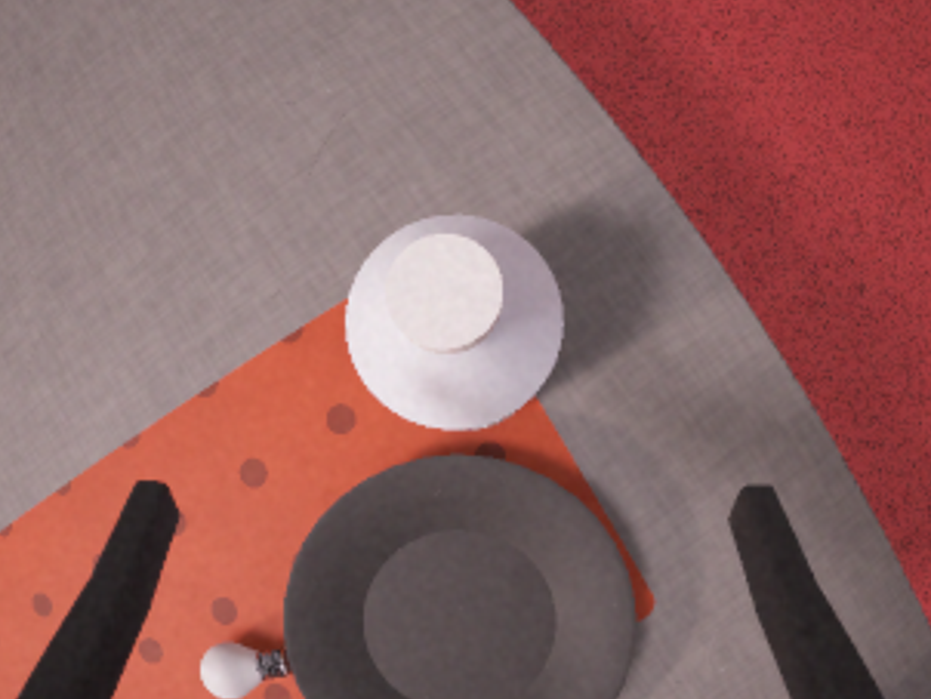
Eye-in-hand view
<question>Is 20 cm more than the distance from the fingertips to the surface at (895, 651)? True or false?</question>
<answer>False</answer>
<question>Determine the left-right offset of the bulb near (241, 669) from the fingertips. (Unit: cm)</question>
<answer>Laterally, the bulb near (241, 669) lies away from the gripper tips by 9.8 cm to the left.</answer>
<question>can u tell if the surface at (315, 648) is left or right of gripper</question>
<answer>Relative to the end effector, the surface at (315, 648) falls on the left.</answer>
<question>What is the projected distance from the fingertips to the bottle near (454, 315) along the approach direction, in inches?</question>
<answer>Only counting the approach direction, the bottle near (454, 315) is forward of the fingertip plane by 2.6 in.</answer>
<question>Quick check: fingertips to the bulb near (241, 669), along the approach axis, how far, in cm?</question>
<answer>The fingertips would draw level with the bulb near (241, 669) after a forward move of 6.1 cm.</answer>
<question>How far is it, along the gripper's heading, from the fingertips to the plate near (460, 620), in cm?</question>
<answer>For the fingertips to be even with the plate near (460, 620), the arm must advance 8.9 cm.</answer>
